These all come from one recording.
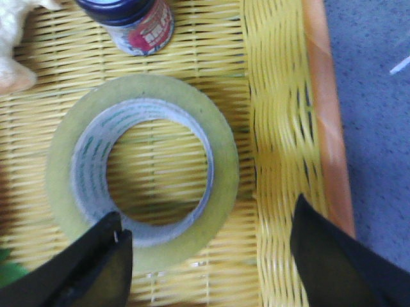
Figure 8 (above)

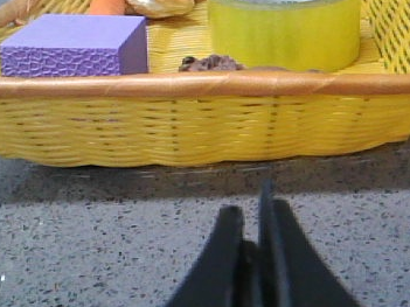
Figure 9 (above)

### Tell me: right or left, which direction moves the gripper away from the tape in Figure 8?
right

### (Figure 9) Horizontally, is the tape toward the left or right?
right

